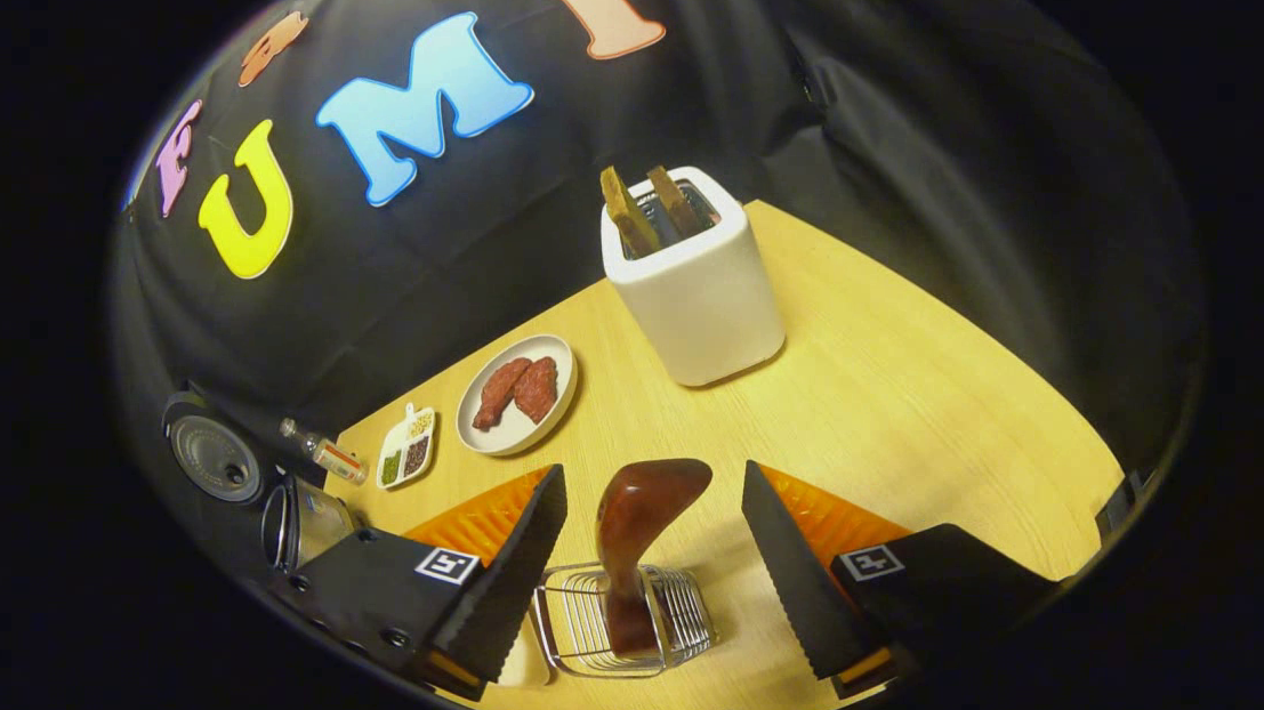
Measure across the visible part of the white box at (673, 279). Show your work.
Real size ≈ 10.4 cm
Edges: (622, 300), (759, 247)
Apparent size = √((759 - 622)² + (300 - 247)²) = 147 px
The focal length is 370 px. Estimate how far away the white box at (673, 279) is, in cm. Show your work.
Distance = focal length · real size / apparent size = 370 · 10.4 / 147 = 26.2 cm
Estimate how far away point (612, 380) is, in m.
0.397
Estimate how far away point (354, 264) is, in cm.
49.6
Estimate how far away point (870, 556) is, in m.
0.060
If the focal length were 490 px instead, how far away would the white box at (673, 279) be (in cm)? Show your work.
Distance = focal length · real size / apparent size = 490 · 10.4 / 147 = 34.7 cm
